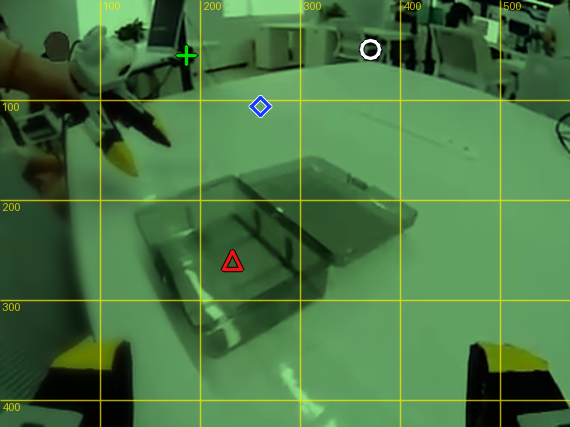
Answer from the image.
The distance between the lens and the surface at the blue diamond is 70.2 centimetres.
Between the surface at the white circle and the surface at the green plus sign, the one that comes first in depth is the surface at the green plus sign.
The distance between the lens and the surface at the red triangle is 30.3 centimetres.
